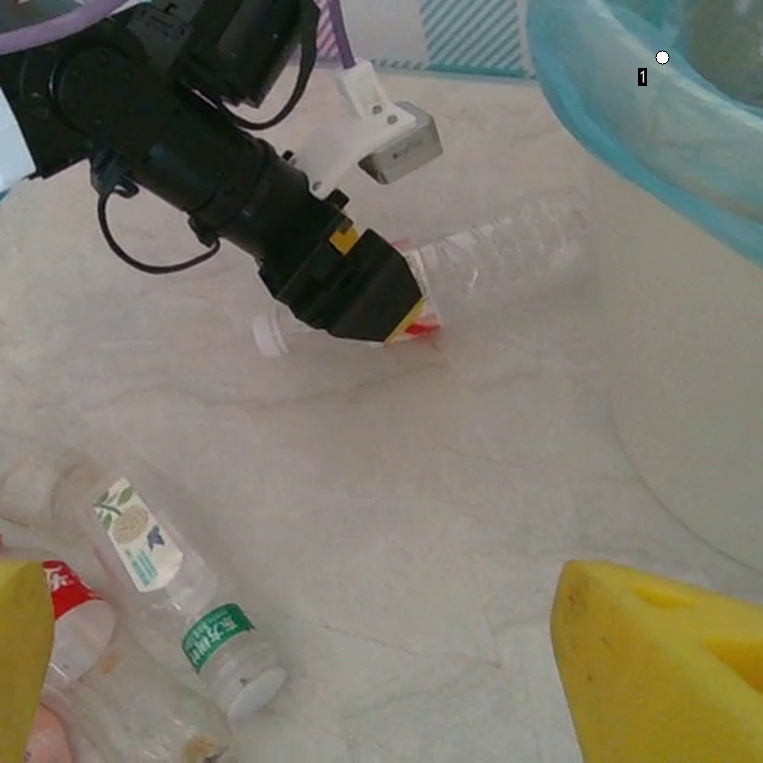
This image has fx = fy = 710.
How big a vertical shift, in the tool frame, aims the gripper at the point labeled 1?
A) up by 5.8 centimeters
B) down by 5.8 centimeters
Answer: A
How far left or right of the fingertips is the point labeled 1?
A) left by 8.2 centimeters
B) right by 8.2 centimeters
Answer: B
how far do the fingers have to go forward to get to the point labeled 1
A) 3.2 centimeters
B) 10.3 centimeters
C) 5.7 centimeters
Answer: B
